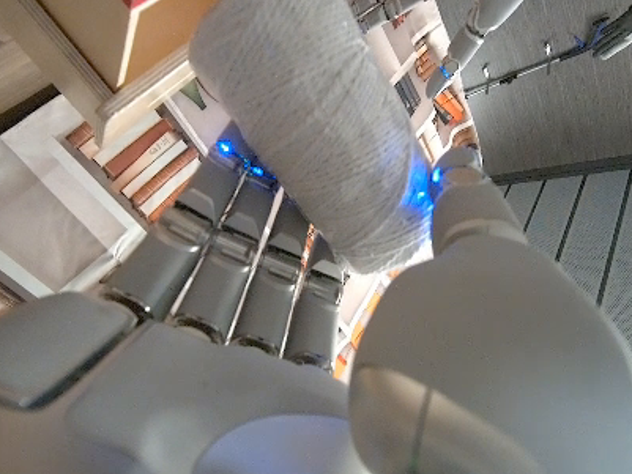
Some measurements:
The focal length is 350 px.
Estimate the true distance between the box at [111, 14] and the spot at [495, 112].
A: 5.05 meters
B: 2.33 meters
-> B: 2.33 meters
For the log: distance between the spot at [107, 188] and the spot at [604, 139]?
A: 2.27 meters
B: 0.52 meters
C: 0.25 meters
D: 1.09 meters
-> A: 2.27 meters
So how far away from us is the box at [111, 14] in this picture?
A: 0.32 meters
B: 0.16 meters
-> B: 0.16 meters
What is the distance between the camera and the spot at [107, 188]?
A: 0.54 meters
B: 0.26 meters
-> A: 0.54 meters
